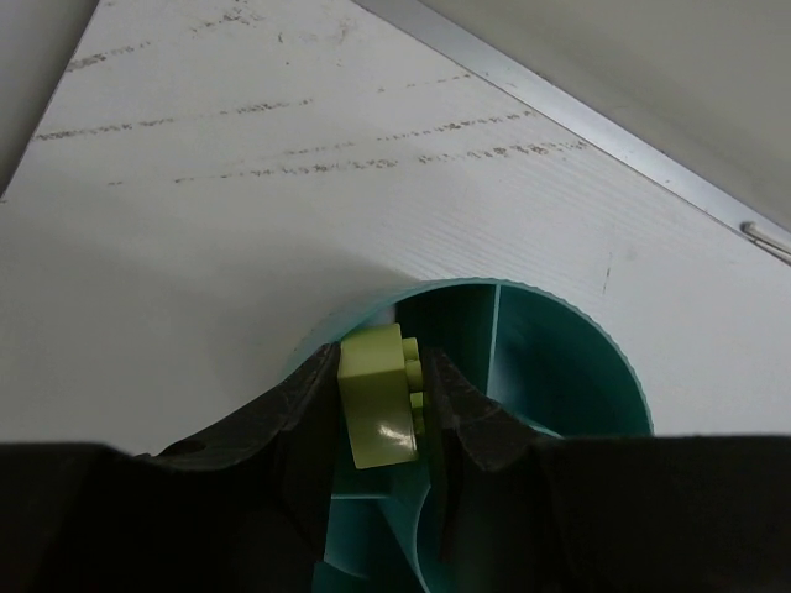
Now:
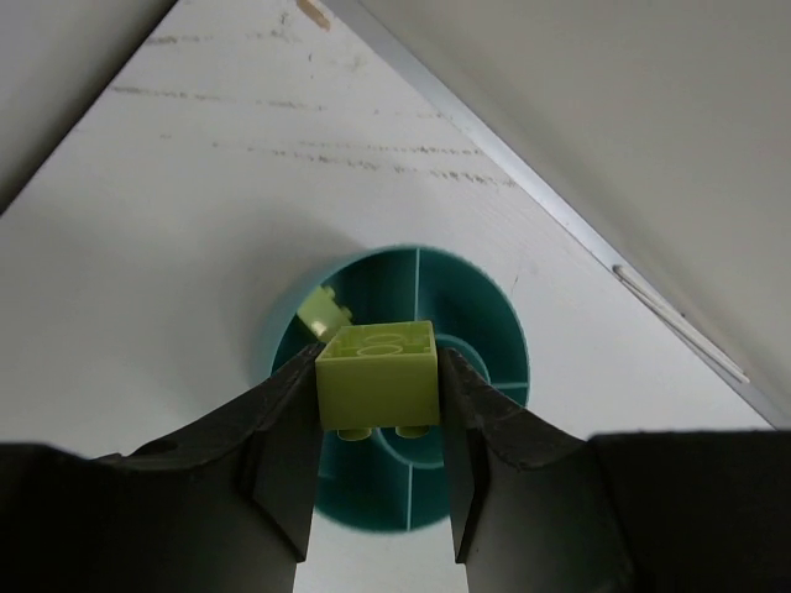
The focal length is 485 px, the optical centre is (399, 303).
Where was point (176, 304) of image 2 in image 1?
[168, 391]
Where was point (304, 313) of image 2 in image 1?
hidden
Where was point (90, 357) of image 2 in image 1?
hidden
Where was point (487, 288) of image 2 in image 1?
[570, 317]
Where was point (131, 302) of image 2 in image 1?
[113, 398]
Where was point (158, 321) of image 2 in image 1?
[151, 416]
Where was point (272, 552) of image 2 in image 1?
on the gripper
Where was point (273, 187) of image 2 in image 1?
[263, 218]
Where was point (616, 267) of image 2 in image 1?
[745, 225]
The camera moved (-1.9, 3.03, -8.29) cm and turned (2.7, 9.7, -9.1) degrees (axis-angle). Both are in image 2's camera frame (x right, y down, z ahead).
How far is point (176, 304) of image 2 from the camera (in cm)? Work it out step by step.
In image 1: (168, 391)
Lens distortion: small
With the camera's turn undone = (168, 391) rotated by (-2.7, -9.7, 9.1) degrees = (40, 376)
Parallax in x = 40 - 176 = -136 px
Pixels from centre = 40 - 399 = -359 px
Depth = (focal length × move right - pixels from centre × move ahead) / parallax = (485 × (-1.9) - (-359) × (-8.29)) / (-136) = (-921.5 - 2976.11) / (-136) = -3897.61 / (-136) = 28.7 cm
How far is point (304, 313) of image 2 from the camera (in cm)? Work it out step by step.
In image 1: hidden, so can't triangulate
Estimated depth ≈ 25.4 cm
